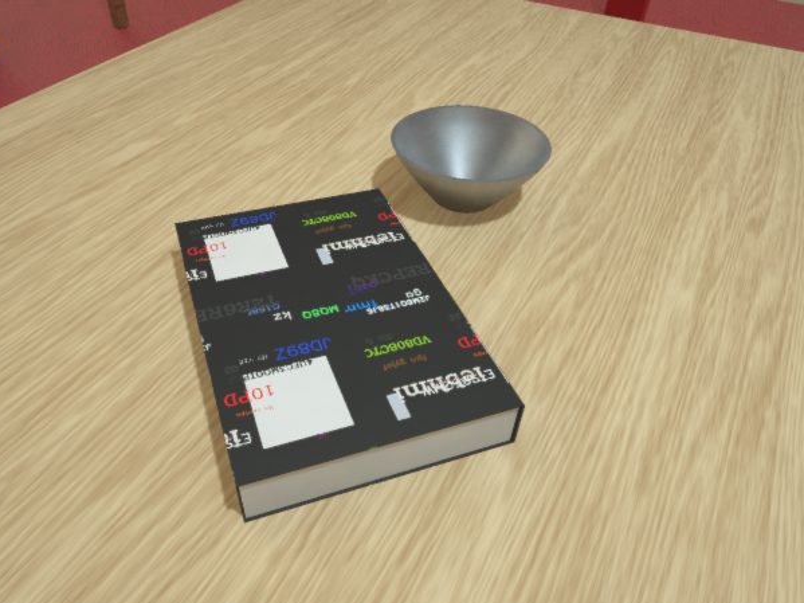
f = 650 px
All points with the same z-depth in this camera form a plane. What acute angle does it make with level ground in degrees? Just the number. 49
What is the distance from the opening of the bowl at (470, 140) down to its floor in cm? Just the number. 5
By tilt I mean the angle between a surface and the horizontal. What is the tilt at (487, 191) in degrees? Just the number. 57
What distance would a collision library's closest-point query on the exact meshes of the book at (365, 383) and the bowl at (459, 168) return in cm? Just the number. 3
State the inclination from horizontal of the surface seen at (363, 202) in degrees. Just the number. 0
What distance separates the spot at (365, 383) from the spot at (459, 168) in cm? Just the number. 31
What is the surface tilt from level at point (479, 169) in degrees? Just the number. 49
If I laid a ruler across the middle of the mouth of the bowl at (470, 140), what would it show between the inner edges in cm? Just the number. 13
